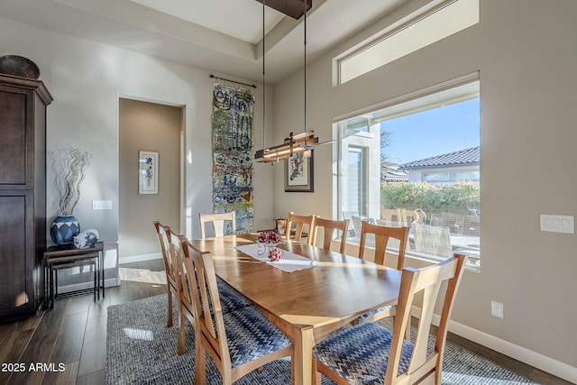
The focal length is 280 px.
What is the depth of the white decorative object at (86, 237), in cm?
322.6
